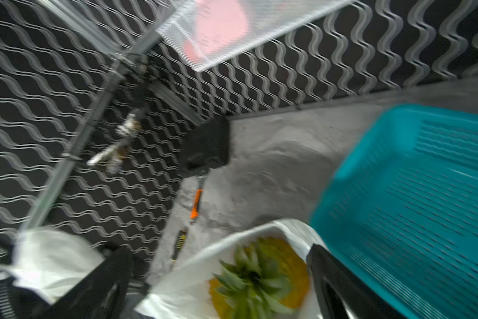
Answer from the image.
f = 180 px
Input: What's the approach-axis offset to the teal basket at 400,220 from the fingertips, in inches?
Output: About 7.2 in.
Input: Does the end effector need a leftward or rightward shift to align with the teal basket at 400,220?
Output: Right.
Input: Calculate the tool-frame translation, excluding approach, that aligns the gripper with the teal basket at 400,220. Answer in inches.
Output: 12.5 in to the right, 6.2 in down.
